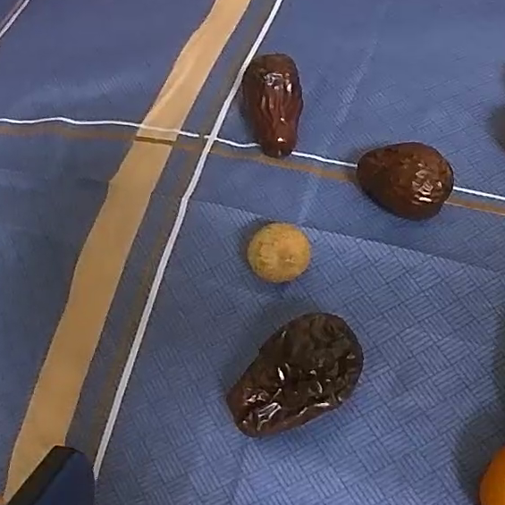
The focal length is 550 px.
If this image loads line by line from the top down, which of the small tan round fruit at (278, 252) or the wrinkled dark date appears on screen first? The small tan round fruit
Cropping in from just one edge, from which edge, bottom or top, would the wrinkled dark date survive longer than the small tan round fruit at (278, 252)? Top
